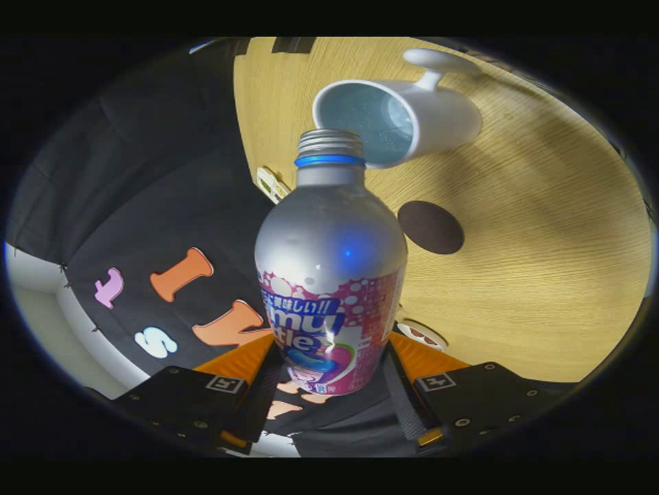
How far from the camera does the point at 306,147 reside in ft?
0.28

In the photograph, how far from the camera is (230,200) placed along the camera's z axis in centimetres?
64.1

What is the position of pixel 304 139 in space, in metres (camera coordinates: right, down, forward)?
(-0.010, -0.052, 0.085)

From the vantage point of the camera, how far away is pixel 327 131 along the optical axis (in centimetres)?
8.2

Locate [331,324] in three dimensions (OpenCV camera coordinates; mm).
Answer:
(1, 35, 85)

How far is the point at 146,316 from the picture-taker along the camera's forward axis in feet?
1.69

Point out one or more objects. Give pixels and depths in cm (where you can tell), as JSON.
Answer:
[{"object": "dark round coaster", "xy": [431, 227]}, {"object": "wooden table", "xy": [552, 240]}, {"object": "white cup", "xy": [400, 113]}, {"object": "silver bottle", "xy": [328, 276], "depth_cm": 7.7}]

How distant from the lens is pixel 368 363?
105mm

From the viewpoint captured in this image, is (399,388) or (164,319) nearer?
(399,388)

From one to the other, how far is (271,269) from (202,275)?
24.82 inches

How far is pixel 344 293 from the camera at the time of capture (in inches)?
3.13

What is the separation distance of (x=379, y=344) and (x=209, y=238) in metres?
0.65

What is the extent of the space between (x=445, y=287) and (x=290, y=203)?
0.28m

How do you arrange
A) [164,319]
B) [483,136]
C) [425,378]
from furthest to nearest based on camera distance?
[164,319]
[483,136]
[425,378]

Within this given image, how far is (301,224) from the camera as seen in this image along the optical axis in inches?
3.10

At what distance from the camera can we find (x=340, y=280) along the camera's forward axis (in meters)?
0.08

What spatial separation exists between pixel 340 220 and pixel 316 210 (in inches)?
0.39

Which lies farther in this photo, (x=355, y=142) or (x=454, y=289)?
(x=454, y=289)
